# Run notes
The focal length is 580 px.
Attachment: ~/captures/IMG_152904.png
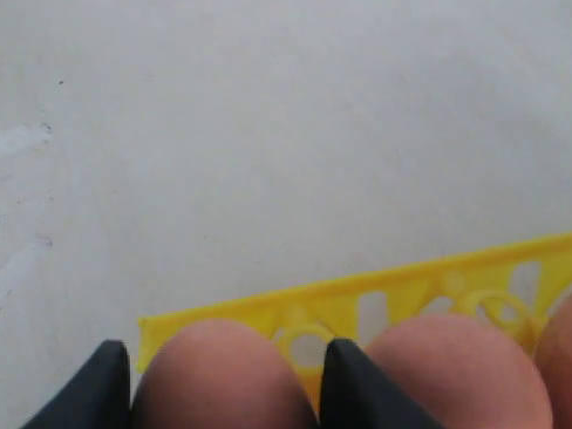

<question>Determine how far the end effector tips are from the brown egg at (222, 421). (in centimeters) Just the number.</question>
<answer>2.4</answer>
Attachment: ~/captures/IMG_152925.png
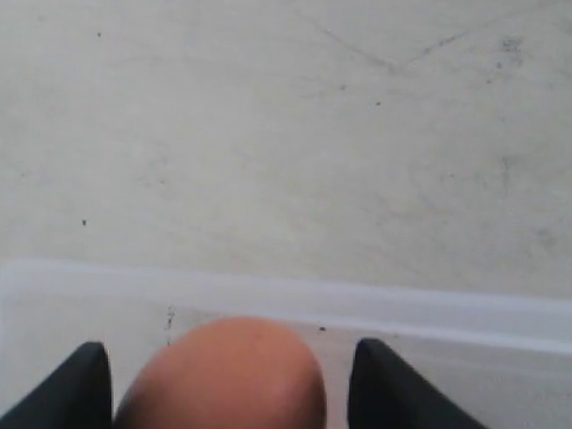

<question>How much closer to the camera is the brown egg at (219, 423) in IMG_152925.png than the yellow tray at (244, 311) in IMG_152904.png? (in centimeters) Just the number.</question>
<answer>10.2</answer>
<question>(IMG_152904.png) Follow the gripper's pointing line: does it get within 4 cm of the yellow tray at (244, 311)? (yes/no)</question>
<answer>Yes</answer>
